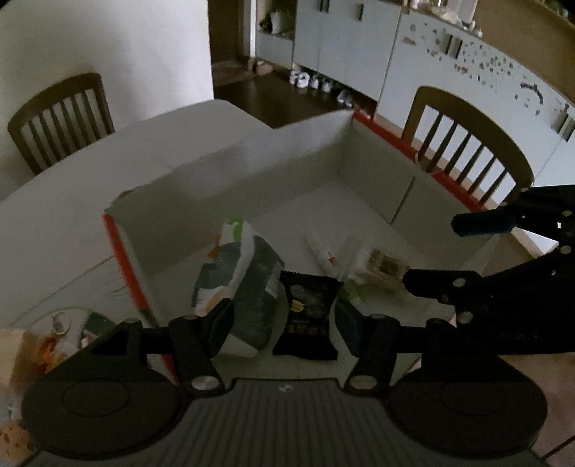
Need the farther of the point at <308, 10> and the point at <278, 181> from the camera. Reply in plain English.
Between the point at <308, 10> and the point at <278, 181>, the more distant from the lens is the point at <308, 10>.
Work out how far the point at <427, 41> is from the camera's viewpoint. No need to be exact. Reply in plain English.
The range from the camera to the point at <427, 41> is 115 centimetres.
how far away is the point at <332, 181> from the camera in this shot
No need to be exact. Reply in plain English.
The point at <332, 181> has a depth from the camera of 36 centimetres.
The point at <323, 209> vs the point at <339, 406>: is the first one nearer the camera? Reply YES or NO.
NO
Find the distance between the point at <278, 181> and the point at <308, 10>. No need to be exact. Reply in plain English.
The estimated distance from the point at <308, 10> to the point at <278, 181> is 230 centimetres.
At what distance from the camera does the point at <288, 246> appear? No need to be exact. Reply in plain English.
In this image, the depth of the point at <288, 246> is roughly 29 centimetres.
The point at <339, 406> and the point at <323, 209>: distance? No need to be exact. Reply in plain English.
The real-world distance between the point at <339, 406> and the point at <323, 209> is approximately 29 centimetres.
